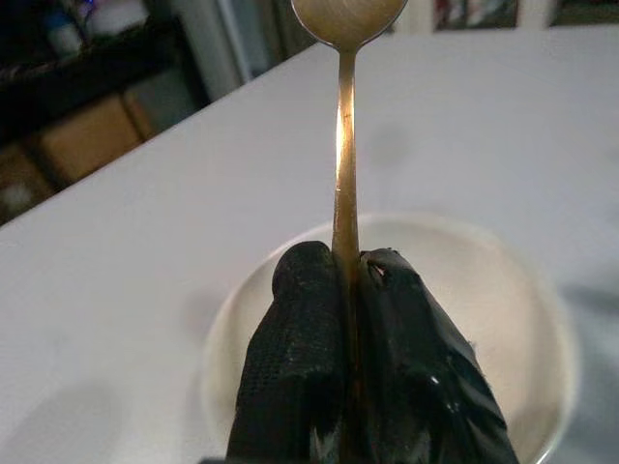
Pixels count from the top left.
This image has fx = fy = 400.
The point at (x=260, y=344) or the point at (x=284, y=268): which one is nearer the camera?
Between the point at (x=284, y=268) and the point at (x=260, y=344), the nearer to the camera turns out to be the point at (x=260, y=344).

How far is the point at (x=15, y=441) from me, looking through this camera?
The depth of the point at (x=15, y=441) is 23.3 cm.

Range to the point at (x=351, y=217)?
The point at (x=351, y=217) has a depth from the camera of 10.2 cm.

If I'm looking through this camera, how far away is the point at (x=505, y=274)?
The point at (x=505, y=274) is at a depth of 19.2 cm.

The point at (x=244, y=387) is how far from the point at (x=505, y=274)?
distance from the point at (x=505, y=274) to the point at (x=244, y=387) is roughly 16.8 cm

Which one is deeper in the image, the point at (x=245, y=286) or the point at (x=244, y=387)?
From the camera's viewpoint, the farther of the point at (x=244, y=387) and the point at (x=245, y=286) is the point at (x=245, y=286).

